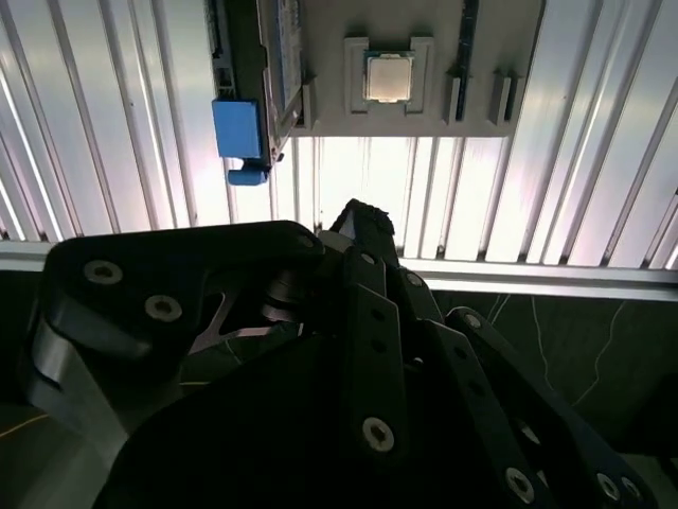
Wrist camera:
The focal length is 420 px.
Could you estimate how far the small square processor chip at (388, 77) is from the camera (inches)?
Maybe 12.2 in.
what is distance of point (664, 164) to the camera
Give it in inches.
The camera is 13.9 in from point (664, 164).
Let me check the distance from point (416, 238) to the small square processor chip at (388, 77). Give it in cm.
Around 15.3 cm, point to point.
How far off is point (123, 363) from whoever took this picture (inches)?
Approximately 2.7 in.
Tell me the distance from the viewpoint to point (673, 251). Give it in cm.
I'd say 39.7 cm.
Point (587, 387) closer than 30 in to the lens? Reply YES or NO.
NO
